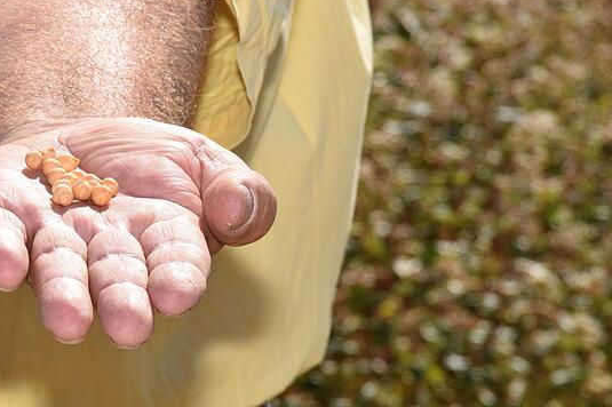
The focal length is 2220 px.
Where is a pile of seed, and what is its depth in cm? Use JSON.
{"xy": [71, 178], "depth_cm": 81.4}
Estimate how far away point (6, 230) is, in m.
0.79
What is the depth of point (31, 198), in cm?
81.1
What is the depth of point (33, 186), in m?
0.82
